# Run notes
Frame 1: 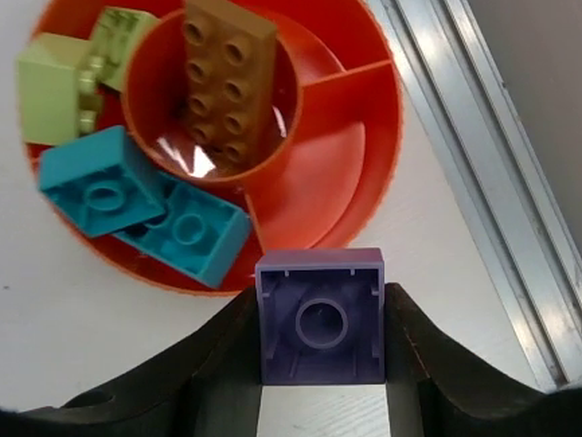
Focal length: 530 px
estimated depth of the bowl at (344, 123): 0.28 m.
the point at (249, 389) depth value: 0.12 m.
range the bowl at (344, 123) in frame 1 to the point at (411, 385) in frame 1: 0.22 m.
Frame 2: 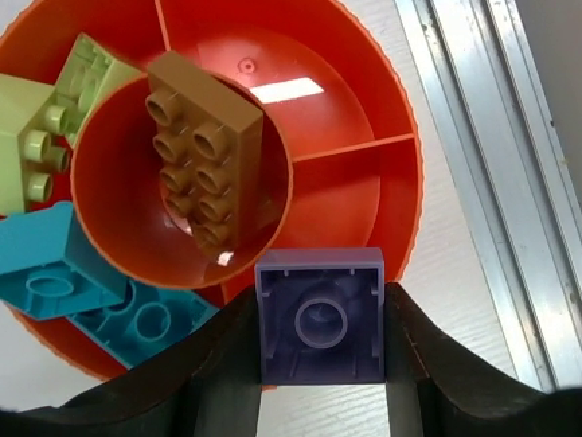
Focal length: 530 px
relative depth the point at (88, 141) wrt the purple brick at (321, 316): 0.02 m.
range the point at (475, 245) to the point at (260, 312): 0.18 m.
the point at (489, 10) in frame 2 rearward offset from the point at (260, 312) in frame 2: 0.15 m.
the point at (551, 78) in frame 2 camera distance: 0.28 m.
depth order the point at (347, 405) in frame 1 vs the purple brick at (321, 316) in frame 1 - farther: The point at (347, 405) in frame 1.
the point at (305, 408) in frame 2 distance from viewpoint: 0.28 m.
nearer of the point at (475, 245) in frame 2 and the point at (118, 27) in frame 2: The point at (118, 27) in frame 2.
